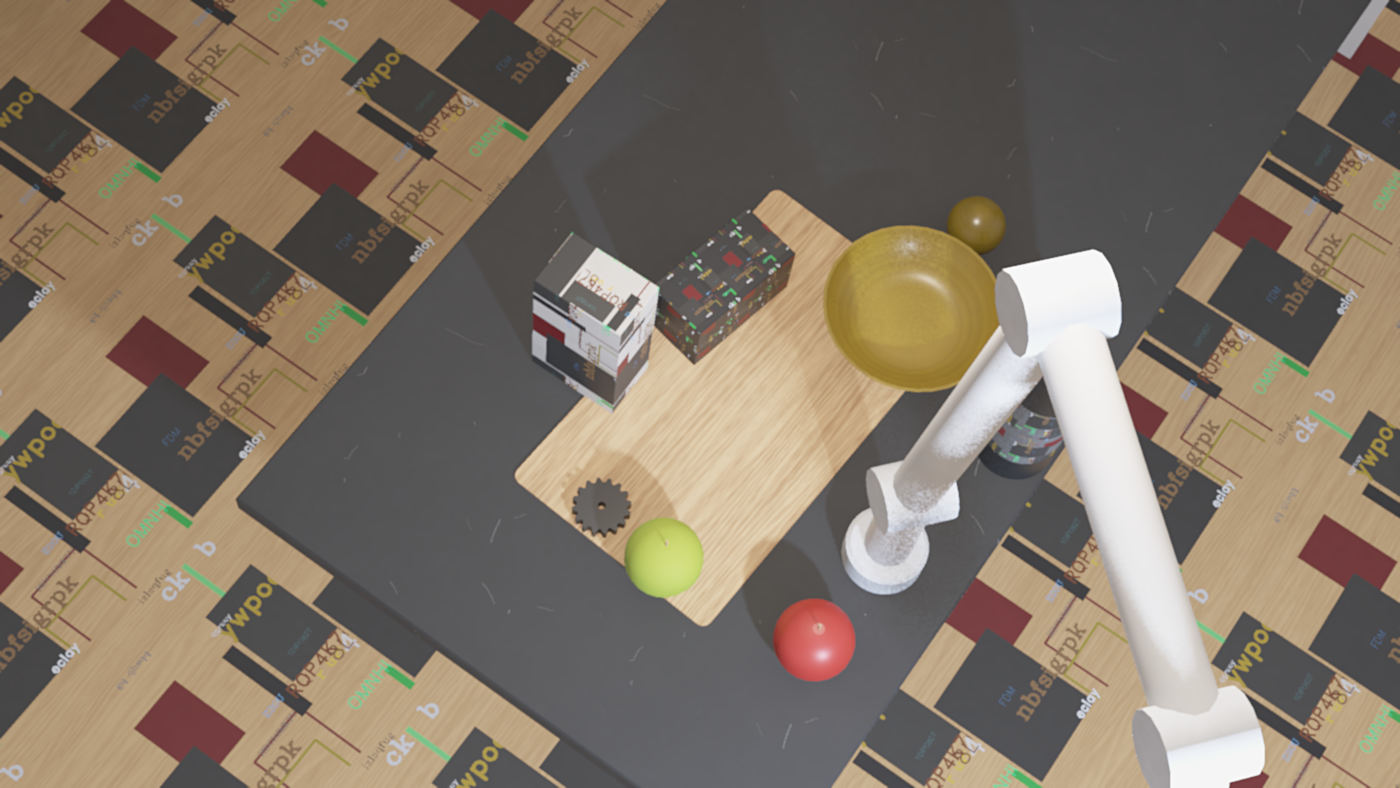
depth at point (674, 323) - 2.00 m
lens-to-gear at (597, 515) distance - 1.95 m
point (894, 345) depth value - 2.05 m
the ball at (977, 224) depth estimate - 2.05 m
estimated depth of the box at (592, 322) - 1.86 m
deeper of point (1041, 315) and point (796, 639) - point (796, 639)
